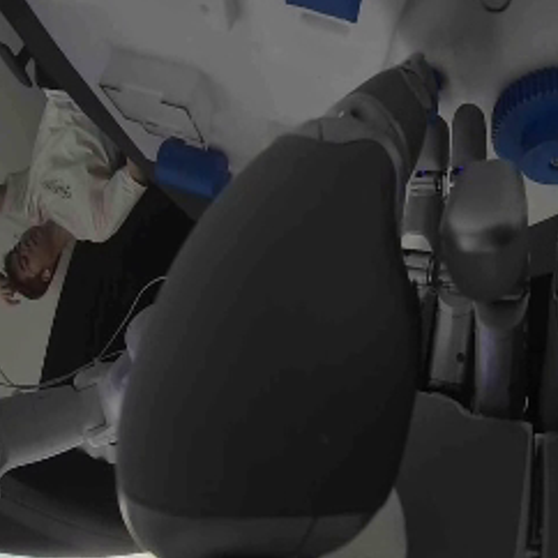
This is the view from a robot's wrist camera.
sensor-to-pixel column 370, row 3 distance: 3.2 inches
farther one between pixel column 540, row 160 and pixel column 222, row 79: Pixel column 222, row 79
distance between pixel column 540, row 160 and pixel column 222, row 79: 6.6 inches
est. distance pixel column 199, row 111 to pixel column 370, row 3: 4.9 inches
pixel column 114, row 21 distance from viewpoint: 5.7 inches
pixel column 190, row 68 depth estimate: 6.4 inches
